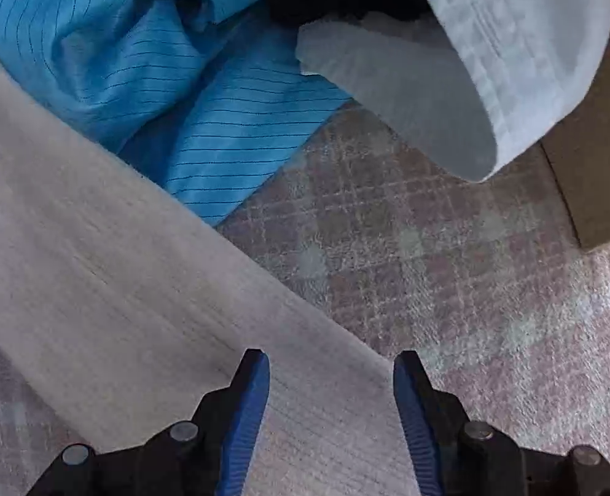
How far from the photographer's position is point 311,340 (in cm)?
11.9

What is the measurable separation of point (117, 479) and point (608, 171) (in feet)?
0.609

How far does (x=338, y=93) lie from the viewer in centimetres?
15.1

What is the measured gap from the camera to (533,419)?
10.7 cm

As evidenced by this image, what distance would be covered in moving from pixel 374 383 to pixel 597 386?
3.64 inches

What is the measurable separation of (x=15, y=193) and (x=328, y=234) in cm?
14.3

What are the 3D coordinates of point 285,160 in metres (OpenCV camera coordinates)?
(-0.008, -0.034, 0.143)

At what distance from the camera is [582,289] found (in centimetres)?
11.9

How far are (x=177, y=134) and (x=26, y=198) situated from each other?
3.00 inches

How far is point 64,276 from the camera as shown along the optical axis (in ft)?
0.427

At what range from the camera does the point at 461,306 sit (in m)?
0.121

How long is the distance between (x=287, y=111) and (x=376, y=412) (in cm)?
11.9

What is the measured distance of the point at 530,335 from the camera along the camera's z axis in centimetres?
11.6

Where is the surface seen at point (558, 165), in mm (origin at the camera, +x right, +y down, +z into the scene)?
(110, -37, 134)

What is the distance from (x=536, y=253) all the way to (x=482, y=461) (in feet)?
0.302

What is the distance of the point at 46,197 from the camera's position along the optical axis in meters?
0.131

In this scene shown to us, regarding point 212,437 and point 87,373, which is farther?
point 87,373

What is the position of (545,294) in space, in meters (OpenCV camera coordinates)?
(0.090, 0.017, 0.120)

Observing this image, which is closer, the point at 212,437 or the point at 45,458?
the point at 212,437

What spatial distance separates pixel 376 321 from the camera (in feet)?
0.400

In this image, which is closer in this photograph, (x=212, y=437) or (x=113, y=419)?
(x=212, y=437)
